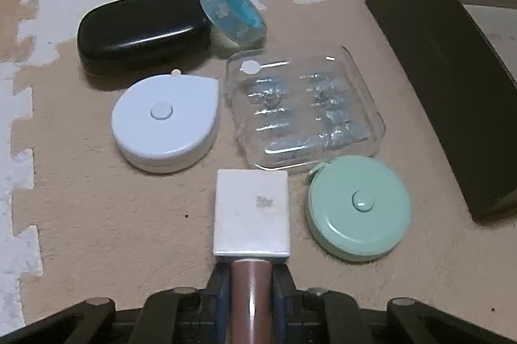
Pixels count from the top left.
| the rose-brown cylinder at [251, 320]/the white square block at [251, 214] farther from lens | white square block |
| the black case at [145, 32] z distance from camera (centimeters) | 19.5 |
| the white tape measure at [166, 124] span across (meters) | 0.053 |
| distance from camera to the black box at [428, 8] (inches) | 7.3 |
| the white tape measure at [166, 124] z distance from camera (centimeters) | 18.5 |
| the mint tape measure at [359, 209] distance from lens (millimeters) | 173 |
